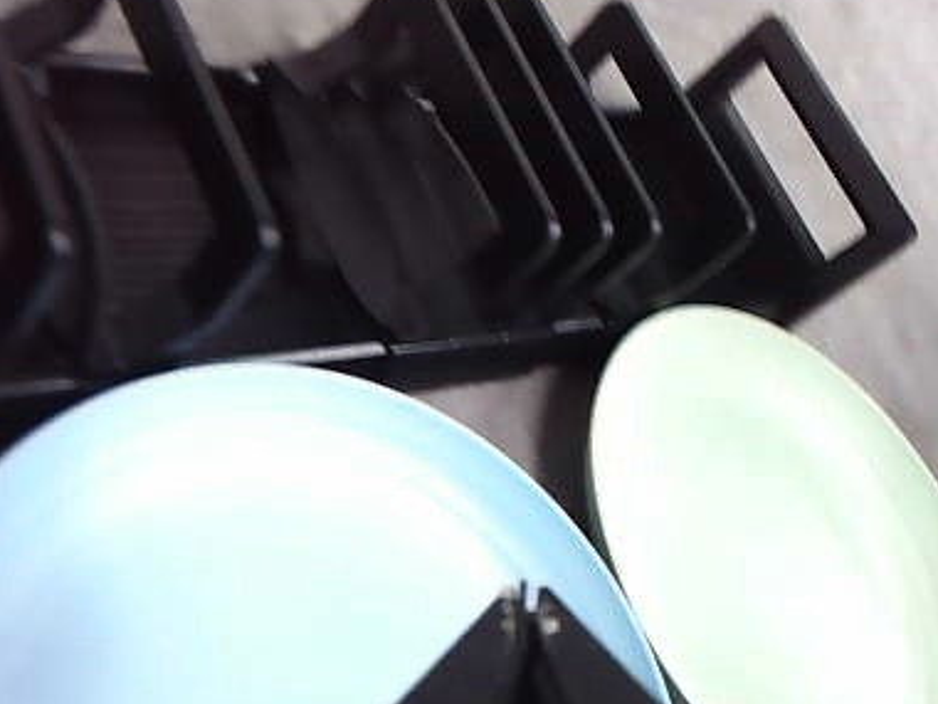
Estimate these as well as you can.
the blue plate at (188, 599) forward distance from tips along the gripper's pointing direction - 13.2 centimeters
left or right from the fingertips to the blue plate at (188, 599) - Left
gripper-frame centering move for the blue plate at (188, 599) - 8.5 centimeters to the left and 7.4 centimeters down
